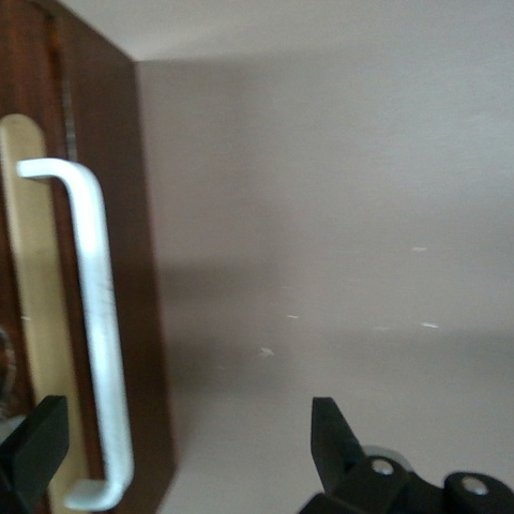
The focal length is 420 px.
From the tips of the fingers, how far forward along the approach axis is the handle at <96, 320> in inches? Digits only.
0.9
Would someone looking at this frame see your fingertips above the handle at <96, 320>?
no
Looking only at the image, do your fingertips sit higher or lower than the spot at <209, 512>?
higher
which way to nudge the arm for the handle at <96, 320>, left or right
left
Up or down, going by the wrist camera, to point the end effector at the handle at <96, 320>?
up
